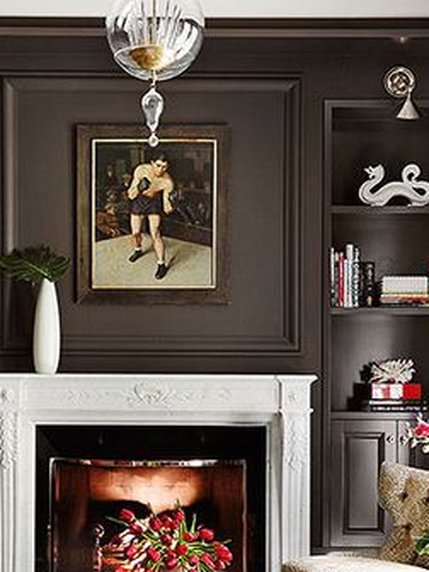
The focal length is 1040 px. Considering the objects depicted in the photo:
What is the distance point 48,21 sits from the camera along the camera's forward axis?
4993mm

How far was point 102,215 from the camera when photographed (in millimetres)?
5210

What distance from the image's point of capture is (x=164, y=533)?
3.44 meters

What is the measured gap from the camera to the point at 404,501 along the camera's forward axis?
4387 mm

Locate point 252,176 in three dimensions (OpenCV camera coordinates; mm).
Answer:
(189, -545, 5261)

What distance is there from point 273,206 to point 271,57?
73cm

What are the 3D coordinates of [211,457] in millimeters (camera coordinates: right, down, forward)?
(-12, 847, 5113)

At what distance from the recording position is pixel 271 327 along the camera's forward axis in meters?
5.19

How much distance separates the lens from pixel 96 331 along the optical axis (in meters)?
5.17

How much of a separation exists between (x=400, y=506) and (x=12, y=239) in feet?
7.42

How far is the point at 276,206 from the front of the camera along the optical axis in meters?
5.25

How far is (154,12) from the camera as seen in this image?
3111 mm

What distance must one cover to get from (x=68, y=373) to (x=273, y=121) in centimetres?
161

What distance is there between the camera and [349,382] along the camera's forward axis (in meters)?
5.40

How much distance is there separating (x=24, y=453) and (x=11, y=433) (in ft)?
0.41

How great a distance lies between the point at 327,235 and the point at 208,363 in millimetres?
859

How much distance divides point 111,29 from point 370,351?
9.07 feet

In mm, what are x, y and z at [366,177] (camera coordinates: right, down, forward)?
(786, -556, 5502)
